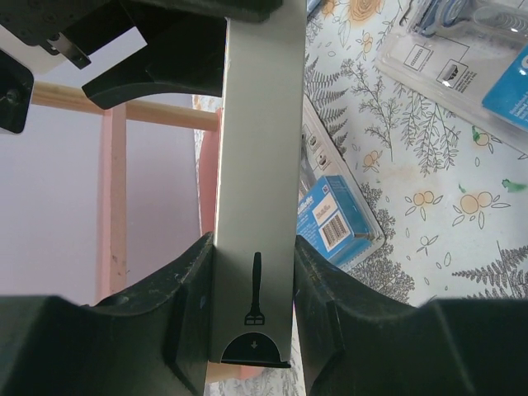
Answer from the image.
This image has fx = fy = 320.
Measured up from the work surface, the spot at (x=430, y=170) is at 0 cm.
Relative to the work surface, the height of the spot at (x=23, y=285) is 29 cm.
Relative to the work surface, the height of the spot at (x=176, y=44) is 18 cm.
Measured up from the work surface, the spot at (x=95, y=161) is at 19 cm.
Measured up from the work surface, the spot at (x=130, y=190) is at 13 cm.
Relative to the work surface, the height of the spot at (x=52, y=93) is 25 cm.
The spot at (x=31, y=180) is 29 cm above the work surface.
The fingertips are 16 cm off the work surface.
